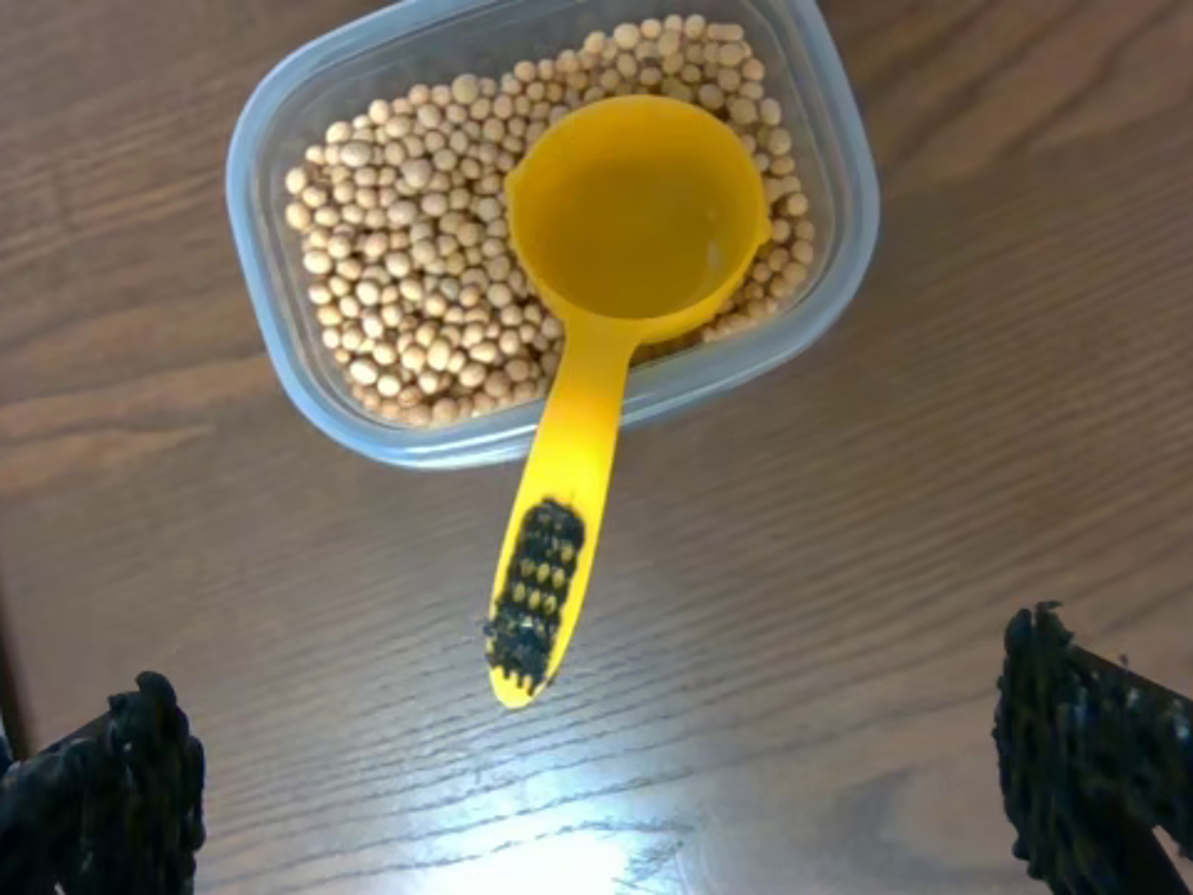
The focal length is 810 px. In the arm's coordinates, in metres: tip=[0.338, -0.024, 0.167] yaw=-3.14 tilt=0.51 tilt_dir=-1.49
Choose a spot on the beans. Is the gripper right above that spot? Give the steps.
Beans: at (401, 274)
Spot straight below the gripper: (584, 626)
Offset right in the image ≈ -0.052 m
Offset up in the image ≈ 0.092 m
Image right, in the arm's axes = (cos(yaw), sin(yaw)) = (cos(-3.14), sin(-3.14)) = (-1.000, -0.002)
Image up, in the arm's axes = (-sin(yaw), cos(yaw)) = (0.002, -1.000)
Move = offset right × image right + offset up × image up = -0.052 × (-1.000, -0.002) + 0.092 × (0.002, -1.000) = (0.052, -0.092) m
Target = tip + move = (0.338, -0.024) + (0.052, -0.092) = (0.390, -0.116) m
Length of the move = √(0.052² + (-0.092)²) = 0.106 m
Lined up (within 0.02 m)? 0.106 ≥ 0.02, so no
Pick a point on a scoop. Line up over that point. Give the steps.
Scoop: at (625, 224)
Spot straight below the gripper: (584, 626)
Offset right in the image ≈ 0.010 m
Offset up in the image ≈ 0.105 m
Image right, in the arm's axes = (cos(yaw), sin(yaw)) = (cos(-3.14), sin(-3.14)) = (-1.000, -0.002)
Image up, in the arm's axes = (-sin(yaw), cos(yaw)) = (0.002, -1.000)
Move = offset right × image right + offset up × image up = 0.010 × (-1.000, -0.002) + 0.105 × (0.002, -1.000) = (-0.010, -0.105) m
Target = tip + move = (0.338, -0.024) + (-0.010, -0.105) = (0.328, -0.129) m
Length of the move = √((-0.010)² + (-0.105)²) = 0.105 m
Lined up already (within 0.02 m)? 0.105 ≥ 0.02, so no
